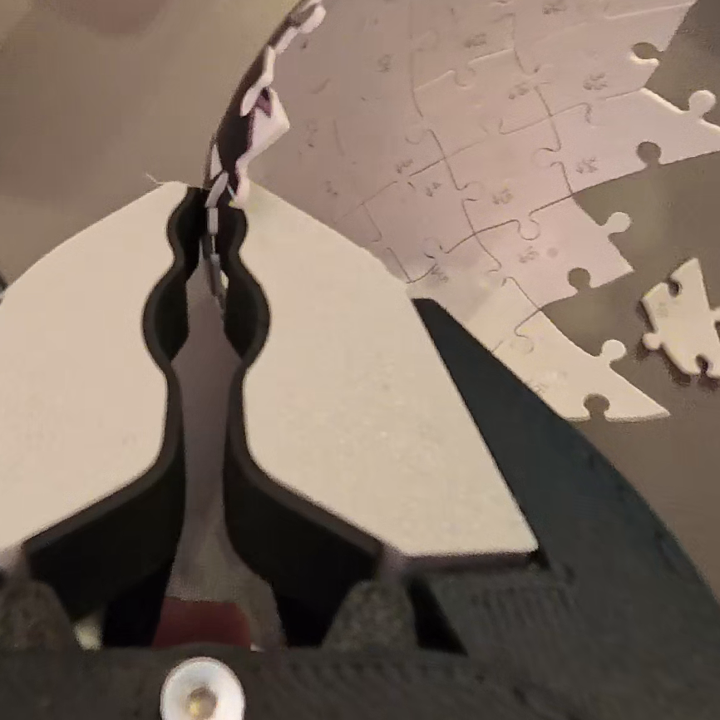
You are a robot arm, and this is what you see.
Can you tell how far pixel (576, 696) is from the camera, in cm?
~6.4 cm.

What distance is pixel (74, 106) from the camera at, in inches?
~7.6 in.

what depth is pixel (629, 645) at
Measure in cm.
~6.8 cm.

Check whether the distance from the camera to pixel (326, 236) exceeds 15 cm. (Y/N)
N.

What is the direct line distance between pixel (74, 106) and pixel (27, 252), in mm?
~51 mm.

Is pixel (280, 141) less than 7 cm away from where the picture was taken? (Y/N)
N.

